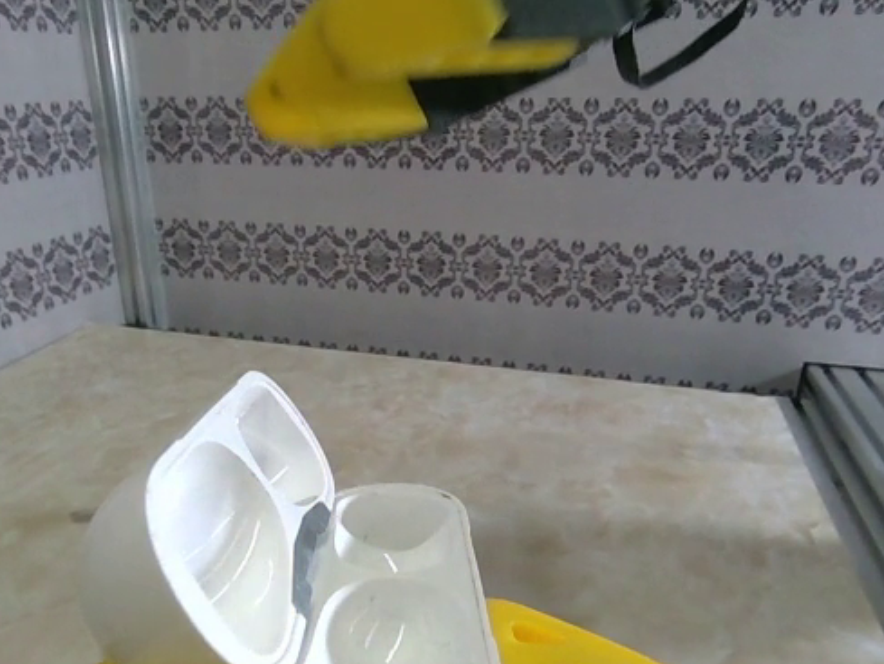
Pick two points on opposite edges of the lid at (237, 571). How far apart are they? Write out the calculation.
True span: about 2.1 cm
Edge pixels: (148, 472), (301, 643)
Span in the image = sqrt((301 - 148)^2 + (643 - 472)^2) = 229 px
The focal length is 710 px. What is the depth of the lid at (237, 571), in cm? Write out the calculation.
Distance = focal length * true span / span in the image = 710 * 2.1 / 229 = 6.5 cm
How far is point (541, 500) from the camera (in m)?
0.47
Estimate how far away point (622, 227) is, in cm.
68.1
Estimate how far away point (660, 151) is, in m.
0.65
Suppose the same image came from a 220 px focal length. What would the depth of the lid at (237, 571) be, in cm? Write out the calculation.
Distance = focal length * true span / span in the image = 220 * 2.1 / 229 = 2.0 cm
